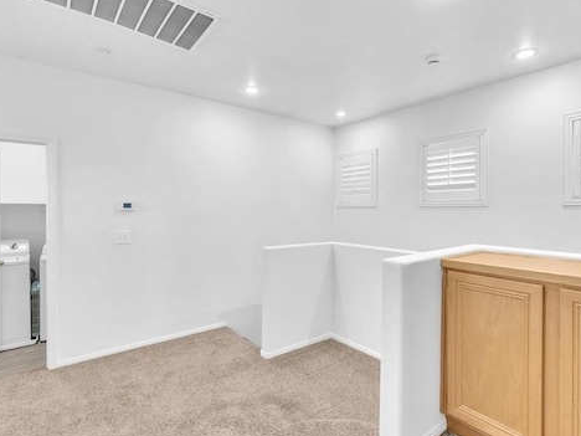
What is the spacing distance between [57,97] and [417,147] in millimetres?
3591

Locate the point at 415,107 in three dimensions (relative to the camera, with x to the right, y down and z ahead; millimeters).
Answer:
(1483, -1304, 3864)

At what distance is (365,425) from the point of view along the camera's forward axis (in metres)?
2.13

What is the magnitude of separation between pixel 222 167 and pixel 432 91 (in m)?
2.45

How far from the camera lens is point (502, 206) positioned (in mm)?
3091

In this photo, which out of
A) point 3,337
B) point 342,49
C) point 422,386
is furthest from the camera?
point 3,337

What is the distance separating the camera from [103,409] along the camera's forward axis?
2501 millimetres

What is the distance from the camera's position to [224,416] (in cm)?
232

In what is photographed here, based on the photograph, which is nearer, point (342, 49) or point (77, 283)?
point (342, 49)

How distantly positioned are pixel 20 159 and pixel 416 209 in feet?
15.9

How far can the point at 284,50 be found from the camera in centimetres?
269

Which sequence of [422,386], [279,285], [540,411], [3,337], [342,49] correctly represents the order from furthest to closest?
[3,337] > [279,285] > [342,49] > [422,386] > [540,411]

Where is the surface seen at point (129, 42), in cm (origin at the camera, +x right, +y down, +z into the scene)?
(-119, -132, 266)

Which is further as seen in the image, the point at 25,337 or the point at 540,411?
the point at 25,337

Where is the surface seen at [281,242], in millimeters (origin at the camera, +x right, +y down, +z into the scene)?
(-101, 324, 4516)

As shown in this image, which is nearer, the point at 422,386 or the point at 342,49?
the point at 422,386

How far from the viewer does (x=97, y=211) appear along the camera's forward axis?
3.33 m

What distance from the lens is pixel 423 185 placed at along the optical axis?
3806 millimetres

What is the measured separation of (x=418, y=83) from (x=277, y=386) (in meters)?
3.01

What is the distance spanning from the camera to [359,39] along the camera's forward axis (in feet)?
8.09

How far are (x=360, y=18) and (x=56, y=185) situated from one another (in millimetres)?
2852

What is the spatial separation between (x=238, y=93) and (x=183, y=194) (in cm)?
123

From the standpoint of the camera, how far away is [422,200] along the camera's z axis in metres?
3.82
